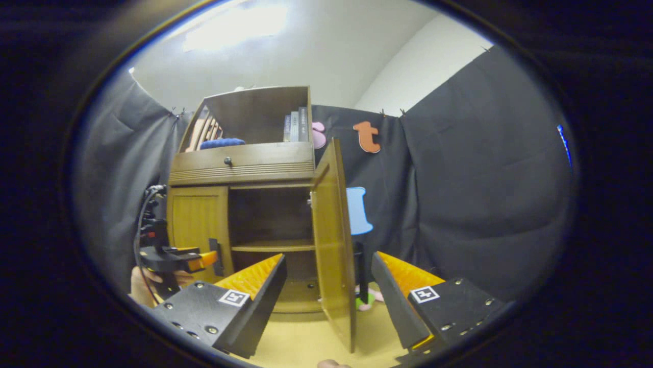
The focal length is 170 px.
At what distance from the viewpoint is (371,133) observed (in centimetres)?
105.1

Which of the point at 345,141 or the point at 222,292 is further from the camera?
the point at 345,141

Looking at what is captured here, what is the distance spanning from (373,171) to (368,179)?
0.067m

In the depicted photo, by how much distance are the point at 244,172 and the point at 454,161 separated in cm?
99.1

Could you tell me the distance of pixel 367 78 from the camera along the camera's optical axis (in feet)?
5.478

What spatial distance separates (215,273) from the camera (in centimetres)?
33.6

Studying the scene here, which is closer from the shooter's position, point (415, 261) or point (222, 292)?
point (222, 292)

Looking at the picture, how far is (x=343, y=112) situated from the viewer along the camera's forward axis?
1.081 m

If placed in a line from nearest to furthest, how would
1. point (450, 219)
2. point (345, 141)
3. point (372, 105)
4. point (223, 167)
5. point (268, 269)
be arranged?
1. point (268, 269)
2. point (223, 167)
3. point (450, 219)
4. point (345, 141)
5. point (372, 105)

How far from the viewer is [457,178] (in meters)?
0.674

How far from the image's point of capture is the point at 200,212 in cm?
38.4

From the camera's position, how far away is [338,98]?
2.089 meters

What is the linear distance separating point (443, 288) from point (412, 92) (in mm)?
1581

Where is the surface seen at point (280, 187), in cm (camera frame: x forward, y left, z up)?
(46.6, 13.8, 0.2)

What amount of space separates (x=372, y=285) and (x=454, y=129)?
1104 millimetres

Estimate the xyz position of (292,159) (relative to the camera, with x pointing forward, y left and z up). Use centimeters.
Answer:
(48.2, 10.6, 9.7)

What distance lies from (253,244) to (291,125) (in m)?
0.564

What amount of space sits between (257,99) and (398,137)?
0.974m

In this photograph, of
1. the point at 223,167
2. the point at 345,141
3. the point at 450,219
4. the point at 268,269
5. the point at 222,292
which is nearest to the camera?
the point at 222,292

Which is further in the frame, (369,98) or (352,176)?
(369,98)

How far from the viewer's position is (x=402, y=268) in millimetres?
107

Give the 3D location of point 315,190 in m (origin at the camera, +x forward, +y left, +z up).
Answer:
(0.423, 0.031, -0.007)

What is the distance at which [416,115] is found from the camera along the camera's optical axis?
1.003 m
